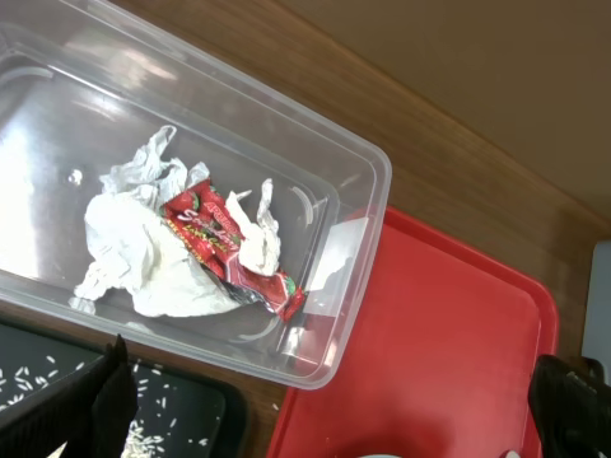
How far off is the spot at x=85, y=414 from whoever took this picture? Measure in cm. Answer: Roughly 8.0 cm from the viewpoint.
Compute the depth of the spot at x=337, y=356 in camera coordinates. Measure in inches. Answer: 10.8 in or so.
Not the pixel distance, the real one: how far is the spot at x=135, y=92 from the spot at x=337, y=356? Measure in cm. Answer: ~27.1 cm
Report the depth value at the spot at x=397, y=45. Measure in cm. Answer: Maybe 42.4 cm.
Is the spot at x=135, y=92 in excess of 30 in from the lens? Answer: nope
